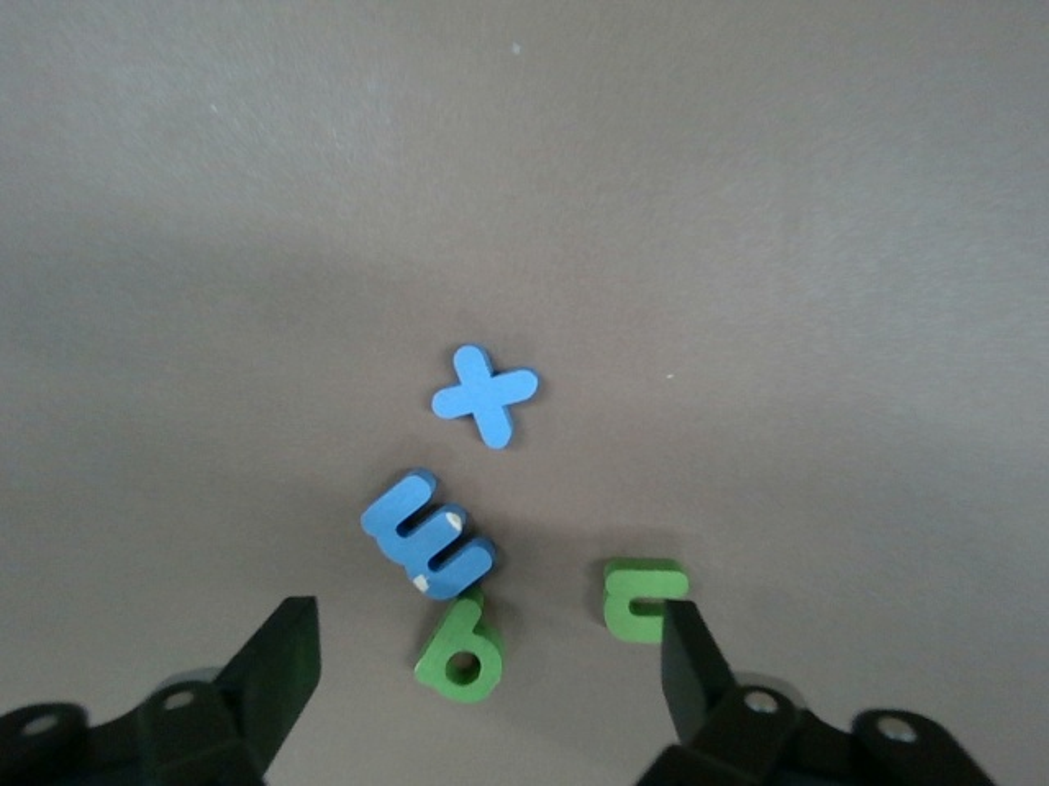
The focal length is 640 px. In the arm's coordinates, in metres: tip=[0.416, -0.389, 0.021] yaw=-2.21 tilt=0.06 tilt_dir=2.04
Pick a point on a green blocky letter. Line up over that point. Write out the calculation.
Green blocky letter: at (461, 662)
Spot straight below the gripper: (498, 588)
Error right in the picture ~ -0.012 m
Error up in the picture ~ -0.025 m
Picture right, in the arm's axes = (cos(yaw), sin(yaw)) = (cos(-2.21), sin(-2.21)) = (-0.597, -0.803)
Picture up, in the arm's axes = (-sin(yaw), cos(yaw)) = (0.803, -0.597)
Move = error right * picture right + error up * picture up = -0.012 * (-0.597, -0.803) + (-0.025) * (0.803, -0.597) = (-0.013, 0.025) m
Goal = tip + move = (0.416, -0.389) + (-0.013, 0.025) = (0.403, -0.364) m
Distance to move = sqrt((-0.013)**2 + 0.025**2) = 0.028 m
Lined up before the move (within 0.02 m)? 0.028 >= 0.02, so no
